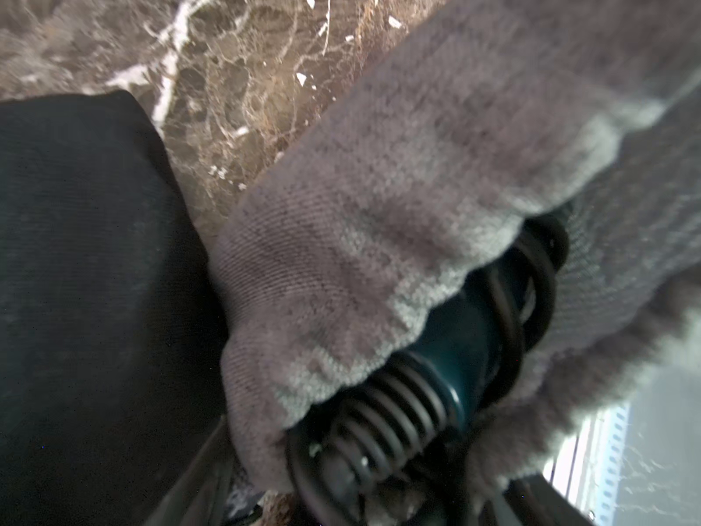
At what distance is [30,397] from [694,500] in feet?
2.281

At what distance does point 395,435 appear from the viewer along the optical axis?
0.067 meters

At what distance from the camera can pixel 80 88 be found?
0.460 ft

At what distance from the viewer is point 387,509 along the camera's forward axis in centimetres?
6.0

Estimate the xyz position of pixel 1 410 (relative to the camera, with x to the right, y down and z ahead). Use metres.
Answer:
(-0.088, 0.035, 0.073)

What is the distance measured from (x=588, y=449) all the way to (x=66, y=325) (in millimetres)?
429

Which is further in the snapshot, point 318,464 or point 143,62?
point 143,62

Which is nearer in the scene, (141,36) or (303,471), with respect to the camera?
(303,471)

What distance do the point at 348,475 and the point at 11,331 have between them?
9.0cm

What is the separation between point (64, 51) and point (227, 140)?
7.8cm

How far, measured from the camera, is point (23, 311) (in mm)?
75

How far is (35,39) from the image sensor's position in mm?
134

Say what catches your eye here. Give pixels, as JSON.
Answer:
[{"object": "dark teal hair dryer", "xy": [465, 360]}]

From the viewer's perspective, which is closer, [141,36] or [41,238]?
[41,238]

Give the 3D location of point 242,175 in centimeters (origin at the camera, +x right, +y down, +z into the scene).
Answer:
(-6.3, -4.8, 17.1)

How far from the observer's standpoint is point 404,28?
0.748ft

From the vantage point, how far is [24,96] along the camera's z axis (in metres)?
0.131

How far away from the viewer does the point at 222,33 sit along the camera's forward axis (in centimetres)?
17.0
